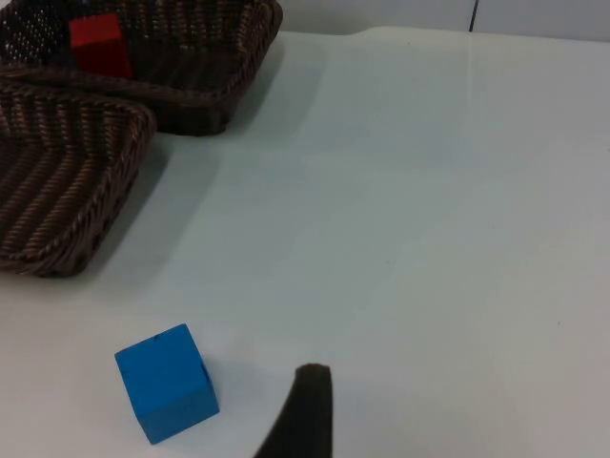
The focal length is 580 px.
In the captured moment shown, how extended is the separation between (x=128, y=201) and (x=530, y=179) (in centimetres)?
37.5

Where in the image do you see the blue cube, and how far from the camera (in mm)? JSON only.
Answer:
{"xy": [167, 381], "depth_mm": 371}

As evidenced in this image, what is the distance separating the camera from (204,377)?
373 millimetres

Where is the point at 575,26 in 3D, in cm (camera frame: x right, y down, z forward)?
(31.8, -25.7, 68.6)

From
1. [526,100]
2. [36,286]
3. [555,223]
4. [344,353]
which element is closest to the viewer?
[344,353]

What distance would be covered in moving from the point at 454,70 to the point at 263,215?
11.88 inches

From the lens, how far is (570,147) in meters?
0.58

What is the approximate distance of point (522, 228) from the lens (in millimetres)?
510

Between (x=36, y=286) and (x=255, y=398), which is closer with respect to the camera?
(x=255, y=398)

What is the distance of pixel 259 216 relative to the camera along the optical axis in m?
0.52

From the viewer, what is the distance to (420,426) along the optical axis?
0.40 m

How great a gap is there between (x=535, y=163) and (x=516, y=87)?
123 millimetres

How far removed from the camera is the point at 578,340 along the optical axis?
438 millimetres

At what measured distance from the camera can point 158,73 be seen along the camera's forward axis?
636 mm

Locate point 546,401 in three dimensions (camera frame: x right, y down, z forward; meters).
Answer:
(0.169, 0.108, 0.408)

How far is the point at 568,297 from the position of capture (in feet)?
1.52

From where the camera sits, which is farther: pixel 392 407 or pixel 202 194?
pixel 202 194

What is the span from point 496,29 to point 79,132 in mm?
492
